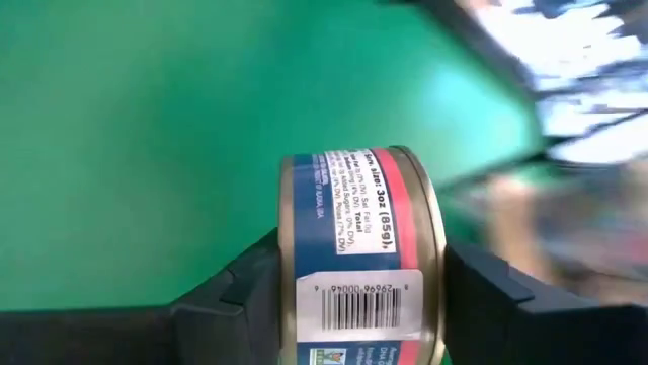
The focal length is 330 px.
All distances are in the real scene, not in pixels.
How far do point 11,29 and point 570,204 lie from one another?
35.0 centimetres

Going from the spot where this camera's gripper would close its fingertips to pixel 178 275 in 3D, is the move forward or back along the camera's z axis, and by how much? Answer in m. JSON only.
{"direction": "forward", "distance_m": 0.048}

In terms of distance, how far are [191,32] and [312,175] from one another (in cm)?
16.8

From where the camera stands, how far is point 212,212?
17.6 cm

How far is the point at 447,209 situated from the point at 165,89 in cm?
22.9

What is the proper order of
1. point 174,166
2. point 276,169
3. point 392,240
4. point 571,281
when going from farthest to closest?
point 571,281
point 276,169
point 174,166
point 392,240

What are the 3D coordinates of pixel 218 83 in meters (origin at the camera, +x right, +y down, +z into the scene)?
(-0.070, -0.063, 0.205)

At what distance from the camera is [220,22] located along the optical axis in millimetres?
224

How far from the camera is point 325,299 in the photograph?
0.09m

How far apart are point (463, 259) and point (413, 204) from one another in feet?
0.06

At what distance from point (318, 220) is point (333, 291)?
0.061 ft

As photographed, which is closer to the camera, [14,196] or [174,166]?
[14,196]

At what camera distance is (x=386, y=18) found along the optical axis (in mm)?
341

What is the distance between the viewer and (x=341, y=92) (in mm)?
263

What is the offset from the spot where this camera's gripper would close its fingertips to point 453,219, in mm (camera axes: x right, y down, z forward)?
(95, 12, 172)

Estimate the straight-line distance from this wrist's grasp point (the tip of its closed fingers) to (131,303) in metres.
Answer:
0.11

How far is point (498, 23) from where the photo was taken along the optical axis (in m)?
0.42

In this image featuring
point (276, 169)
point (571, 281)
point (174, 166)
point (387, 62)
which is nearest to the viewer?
point (174, 166)

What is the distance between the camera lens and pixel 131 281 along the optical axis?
0.480 feet

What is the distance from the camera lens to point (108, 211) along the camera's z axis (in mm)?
151

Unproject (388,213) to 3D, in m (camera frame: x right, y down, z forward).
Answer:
(0.016, 0.008, 0.089)

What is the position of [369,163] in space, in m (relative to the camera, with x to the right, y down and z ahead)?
(0.012, -0.006, 0.100)

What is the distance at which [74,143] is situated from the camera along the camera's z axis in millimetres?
152

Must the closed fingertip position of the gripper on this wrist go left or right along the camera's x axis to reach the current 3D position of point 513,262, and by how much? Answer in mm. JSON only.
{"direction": "right", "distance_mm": 120}

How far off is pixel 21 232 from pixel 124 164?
4.7cm

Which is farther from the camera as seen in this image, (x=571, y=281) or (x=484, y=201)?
(x=484, y=201)

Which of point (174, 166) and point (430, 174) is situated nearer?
point (174, 166)
